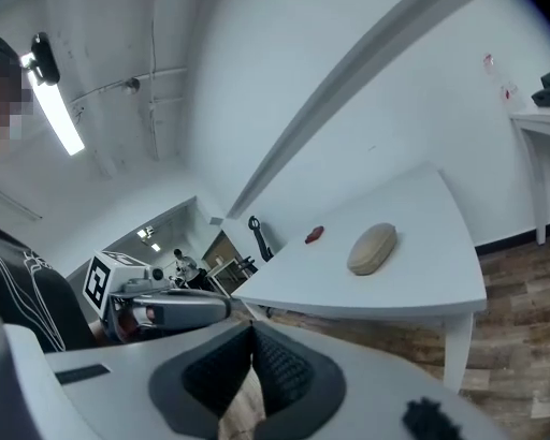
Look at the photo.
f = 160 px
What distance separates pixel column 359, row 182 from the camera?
3.8 feet
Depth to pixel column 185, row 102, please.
5.6 feet
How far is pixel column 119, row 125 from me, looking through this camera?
4.8 feet
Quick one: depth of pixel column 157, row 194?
7.4 feet
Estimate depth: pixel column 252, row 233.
8.2 feet
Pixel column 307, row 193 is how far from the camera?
5.0 feet
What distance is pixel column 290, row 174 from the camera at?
5.0 feet
